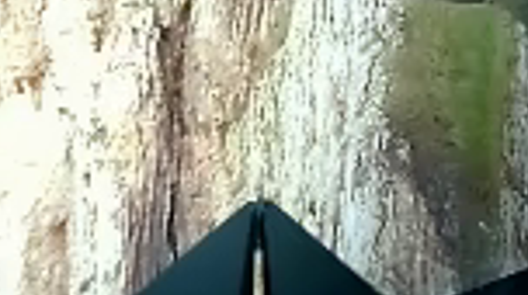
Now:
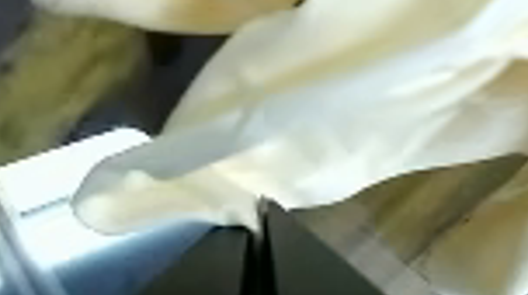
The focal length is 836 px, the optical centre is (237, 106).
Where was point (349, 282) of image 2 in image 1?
on the gripper
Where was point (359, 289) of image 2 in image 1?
on the gripper
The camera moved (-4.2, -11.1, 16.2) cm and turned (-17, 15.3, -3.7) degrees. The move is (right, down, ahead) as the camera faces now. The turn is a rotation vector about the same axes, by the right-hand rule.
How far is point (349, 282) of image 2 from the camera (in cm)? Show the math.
Match in image 1: it moves with the camera, so can't triangulate
Estimated depth ≈ 13.2 cm
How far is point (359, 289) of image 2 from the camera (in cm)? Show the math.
Match in image 1: it moves with the camera, so can't triangulate
Estimated depth ≈ 13.0 cm
